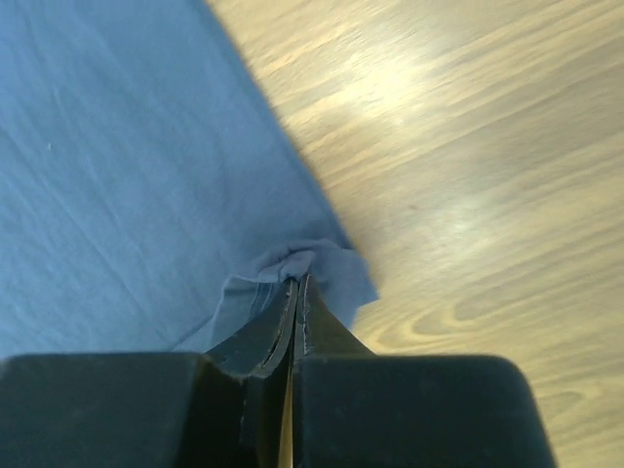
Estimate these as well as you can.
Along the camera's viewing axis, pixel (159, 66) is 0.19 m out.
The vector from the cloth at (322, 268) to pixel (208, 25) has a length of 0.13 m.
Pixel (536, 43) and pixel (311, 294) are 0.16 m apart.
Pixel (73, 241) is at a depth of 0.21 m.
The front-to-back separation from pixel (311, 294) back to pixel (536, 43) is 0.05 m.
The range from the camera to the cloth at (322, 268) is 0.19 m.
